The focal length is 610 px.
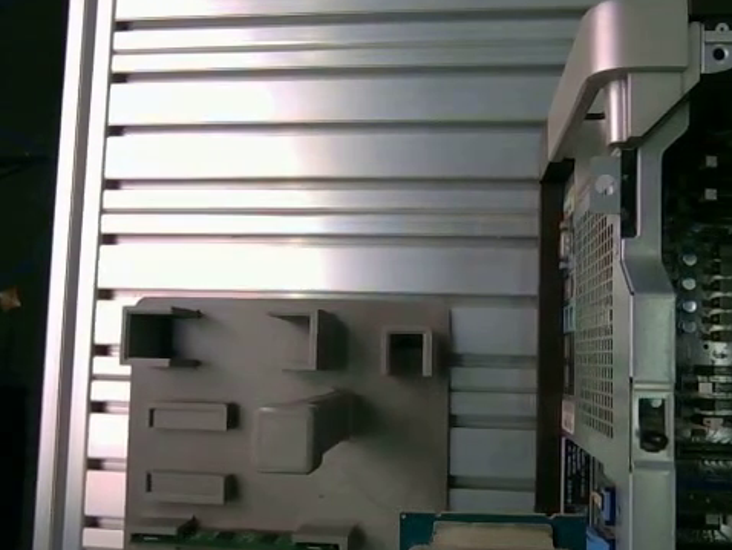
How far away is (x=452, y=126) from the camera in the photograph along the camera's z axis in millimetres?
418

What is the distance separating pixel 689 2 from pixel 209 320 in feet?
1.08

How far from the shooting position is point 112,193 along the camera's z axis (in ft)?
1.48

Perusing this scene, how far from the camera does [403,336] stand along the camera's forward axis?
14.43 inches

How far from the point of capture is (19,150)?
4.611 feet

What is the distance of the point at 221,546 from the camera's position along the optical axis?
0.38 meters

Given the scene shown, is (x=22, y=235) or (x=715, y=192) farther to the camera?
(x=22, y=235)

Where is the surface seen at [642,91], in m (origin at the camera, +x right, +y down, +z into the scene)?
(0.109, -0.072, 0.236)

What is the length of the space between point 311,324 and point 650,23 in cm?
23.4

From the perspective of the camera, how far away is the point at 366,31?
0.44 m

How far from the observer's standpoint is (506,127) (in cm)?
41.1

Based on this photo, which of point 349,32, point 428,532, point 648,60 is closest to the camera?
point 428,532

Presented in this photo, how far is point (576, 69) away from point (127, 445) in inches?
14.23

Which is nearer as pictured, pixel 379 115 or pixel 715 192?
pixel 715 192

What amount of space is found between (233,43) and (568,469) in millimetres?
372

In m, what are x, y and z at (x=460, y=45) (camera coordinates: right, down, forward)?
(0.065, -0.158, 0.425)

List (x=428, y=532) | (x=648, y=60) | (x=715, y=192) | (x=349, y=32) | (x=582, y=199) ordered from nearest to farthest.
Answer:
1. (x=428, y=532)
2. (x=648, y=60)
3. (x=582, y=199)
4. (x=715, y=192)
5. (x=349, y=32)

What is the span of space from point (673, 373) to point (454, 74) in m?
0.28

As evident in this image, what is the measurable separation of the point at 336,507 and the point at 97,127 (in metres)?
0.32

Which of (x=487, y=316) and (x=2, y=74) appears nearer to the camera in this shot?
(x=487, y=316)

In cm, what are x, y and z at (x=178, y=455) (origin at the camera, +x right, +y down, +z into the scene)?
(-12.7, 12.2, 40.9)

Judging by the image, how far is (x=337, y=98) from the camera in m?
0.43

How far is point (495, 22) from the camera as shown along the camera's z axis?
423mm
